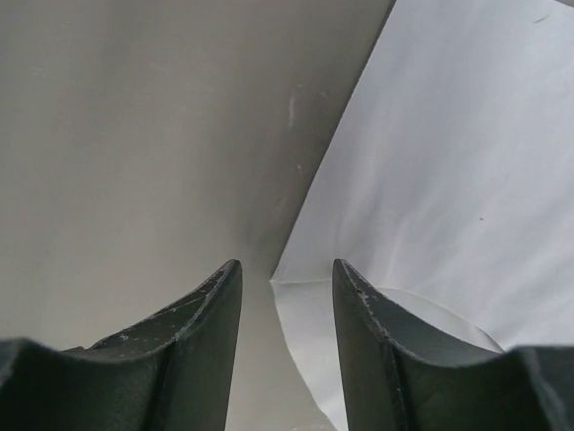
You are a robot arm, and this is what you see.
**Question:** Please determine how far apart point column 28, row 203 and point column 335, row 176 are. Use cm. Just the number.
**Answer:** 12.9

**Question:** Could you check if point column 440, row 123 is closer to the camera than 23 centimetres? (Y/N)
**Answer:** Y

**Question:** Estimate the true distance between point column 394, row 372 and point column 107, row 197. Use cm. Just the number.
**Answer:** 13.7

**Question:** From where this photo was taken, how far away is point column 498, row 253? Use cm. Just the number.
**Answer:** 14.5

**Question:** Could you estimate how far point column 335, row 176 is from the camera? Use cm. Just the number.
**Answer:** 14.4

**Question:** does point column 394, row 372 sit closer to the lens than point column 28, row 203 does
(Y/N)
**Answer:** Y

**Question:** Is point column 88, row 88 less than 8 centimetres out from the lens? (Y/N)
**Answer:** N

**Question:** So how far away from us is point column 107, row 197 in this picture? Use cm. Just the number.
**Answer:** 15.9

